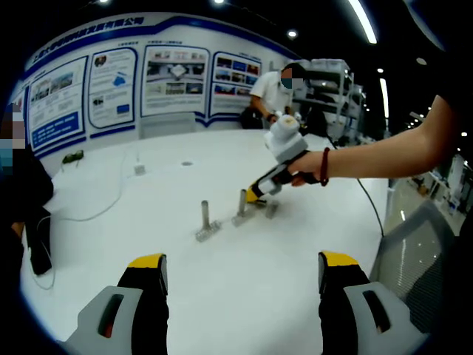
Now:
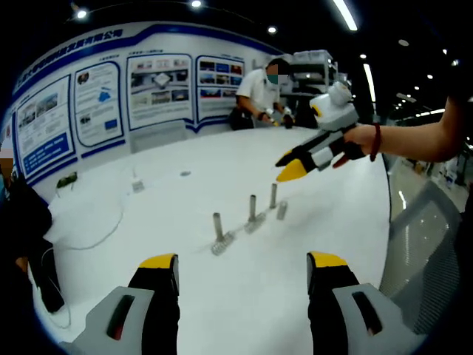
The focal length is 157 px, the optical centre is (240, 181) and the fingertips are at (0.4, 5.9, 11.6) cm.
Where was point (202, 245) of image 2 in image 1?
[188, 231]
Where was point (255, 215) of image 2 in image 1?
[244, 210]
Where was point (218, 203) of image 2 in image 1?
[211, 194]
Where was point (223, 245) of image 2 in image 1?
[208, 233]
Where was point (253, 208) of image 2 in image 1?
[242, 202]
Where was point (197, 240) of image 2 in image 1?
[186, 227]
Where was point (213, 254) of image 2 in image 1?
[197, 241]
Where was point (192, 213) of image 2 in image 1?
[186, 201]
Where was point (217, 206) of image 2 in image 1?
[209, 196]
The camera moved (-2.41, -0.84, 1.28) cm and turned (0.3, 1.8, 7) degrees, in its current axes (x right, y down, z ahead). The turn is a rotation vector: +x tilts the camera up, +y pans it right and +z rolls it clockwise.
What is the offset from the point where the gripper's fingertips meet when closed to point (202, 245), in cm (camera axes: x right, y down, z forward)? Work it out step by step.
In image 1: (188, 231)
Lens distortion: small
Corrected for the turn = (188, 231) rotated by (-0.3, -1.8, -7) degrees = (189, 239)
Disparity in x = 189 - 202 = -13 px
Pixels from centre = 189 - 240 = -51 px
Depth = (focal length * move right - pixels from centre * move ahead) / disparity = (157 * (-2.41) - (-51) * 1.28) / (-13) = (-378.37 - (-65.28)) / (-13) = -313.09 / (-13) = 24.1 cm
Right of the camera ~ -6.2 cm
Down from the camera ~ 10.8 cm
Offset = (right, down, depth) - fingertips = (-6.2, 10.8, 24.1) - (0.4, 5.9, 11.6) = (-6.6, 4.9, 12.5) cm
Is that point where the fingertips would close? no
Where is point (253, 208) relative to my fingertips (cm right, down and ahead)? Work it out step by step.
In image 1: (242, 202)
Lens distortion: small
Corrected for the turn = (242, 202) rotated by (-0.3, -1.8, -7) degrees = (240, 203)
Disparity in x = 240 - 253 = -13 px
Pixels from centre = 240 - 240 = 0 px
Depth = (focal length * move right - pixels from centre * move ahead) / disparity = (157 * (-2.41) - 0 * 1.28) / (-13) = (-378.37 - 0) / (-13) = -378.37 / (-13) = 29.1 cm
Right of the camera = (x - centre x) * depth / focal length = (253 - 240) * 29.1 / 157 = 2.4 cm
Down from the camera = (y - centre y) * depth / focal length = (208 - 181) * 29.1 / 157 = 5.0 cm
Offset = (right, down, depth) - fingertips = (2.4, 5.0, 29.1) - (0.4, 5.9, 11.6) = (2.0, -0.9, 17.5) cm
Is that point where the fingertips would close? no
